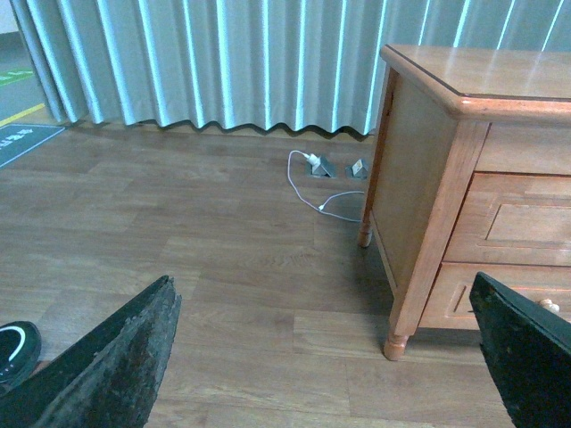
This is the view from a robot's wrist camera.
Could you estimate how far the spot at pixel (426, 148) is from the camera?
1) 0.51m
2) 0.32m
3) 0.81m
1

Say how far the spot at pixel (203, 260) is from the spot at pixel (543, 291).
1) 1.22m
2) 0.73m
2

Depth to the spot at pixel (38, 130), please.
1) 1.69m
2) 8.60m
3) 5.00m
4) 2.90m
1

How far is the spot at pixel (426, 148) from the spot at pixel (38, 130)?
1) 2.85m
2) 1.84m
2

